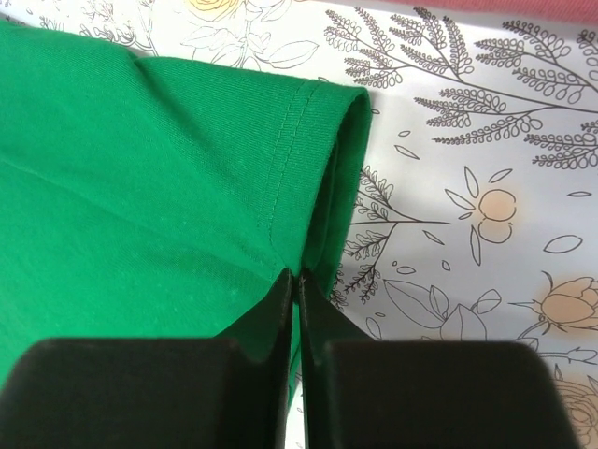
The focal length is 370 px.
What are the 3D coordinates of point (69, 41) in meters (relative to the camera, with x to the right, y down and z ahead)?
(-0.104, -0.085, 0.165)

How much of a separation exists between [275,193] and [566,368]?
11.2 cm

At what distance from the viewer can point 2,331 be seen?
11.51 inches

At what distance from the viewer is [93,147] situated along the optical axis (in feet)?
0.588

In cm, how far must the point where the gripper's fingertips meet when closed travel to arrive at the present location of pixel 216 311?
5.0

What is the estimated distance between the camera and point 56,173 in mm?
202

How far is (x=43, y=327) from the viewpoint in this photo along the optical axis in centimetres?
26.3

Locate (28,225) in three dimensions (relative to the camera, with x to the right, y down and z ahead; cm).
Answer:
(-17.6, -0.2, 23.6)

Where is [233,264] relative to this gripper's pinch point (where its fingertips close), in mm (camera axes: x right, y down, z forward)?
(-28, -3, 14)

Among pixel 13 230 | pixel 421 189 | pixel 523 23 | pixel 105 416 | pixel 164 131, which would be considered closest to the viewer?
pixel 105 416

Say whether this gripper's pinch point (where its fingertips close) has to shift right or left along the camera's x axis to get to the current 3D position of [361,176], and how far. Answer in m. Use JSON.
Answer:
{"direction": "right", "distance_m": 0.024}

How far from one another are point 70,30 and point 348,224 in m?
0.172

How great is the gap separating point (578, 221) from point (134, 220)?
183mm

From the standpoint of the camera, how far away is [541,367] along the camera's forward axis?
1.29 inches

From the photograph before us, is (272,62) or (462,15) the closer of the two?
(462,15)

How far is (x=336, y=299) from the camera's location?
0.151m

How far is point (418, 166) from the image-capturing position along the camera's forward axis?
123mm

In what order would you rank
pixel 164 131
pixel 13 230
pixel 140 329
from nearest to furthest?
pixel 164 131, pixel 140 329, pixel 13 230

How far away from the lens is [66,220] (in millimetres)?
217

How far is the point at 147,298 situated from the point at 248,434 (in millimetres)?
169

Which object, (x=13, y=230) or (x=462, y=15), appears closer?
(x=462, y=15)

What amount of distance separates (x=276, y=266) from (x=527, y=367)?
0.387ft

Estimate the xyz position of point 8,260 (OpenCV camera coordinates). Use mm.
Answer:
(-207, 23, 258)

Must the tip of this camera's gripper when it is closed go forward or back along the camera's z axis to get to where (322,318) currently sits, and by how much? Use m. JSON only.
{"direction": "back", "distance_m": 0.057}

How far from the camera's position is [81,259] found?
0.218 meters

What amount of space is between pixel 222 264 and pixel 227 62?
8.5 cm

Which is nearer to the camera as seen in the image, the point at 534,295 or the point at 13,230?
the point at 534,295
